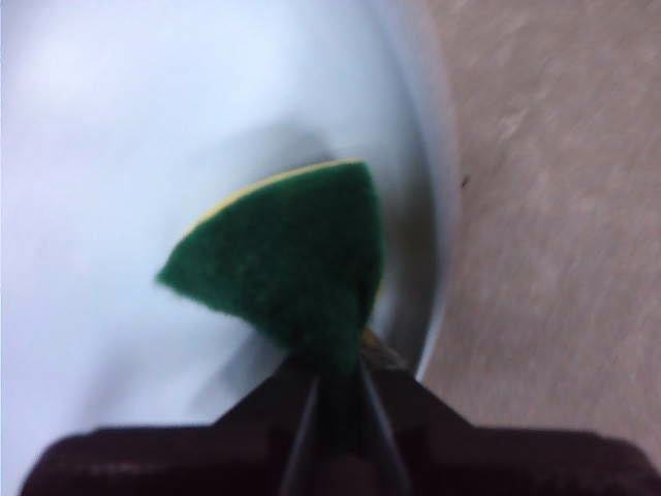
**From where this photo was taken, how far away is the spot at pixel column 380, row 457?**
0.084 m

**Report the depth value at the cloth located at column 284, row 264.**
0.135 m

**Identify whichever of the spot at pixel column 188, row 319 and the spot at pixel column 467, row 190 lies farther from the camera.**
The spot at pixel column 467, row 190

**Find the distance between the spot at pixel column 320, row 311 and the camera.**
0.117 m

